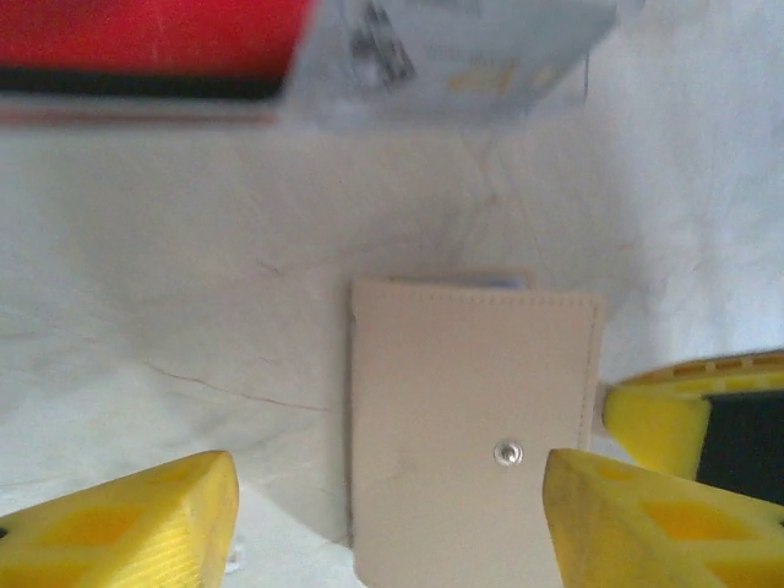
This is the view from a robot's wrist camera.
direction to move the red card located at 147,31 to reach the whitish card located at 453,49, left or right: right
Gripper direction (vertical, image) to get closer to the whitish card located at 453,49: up.
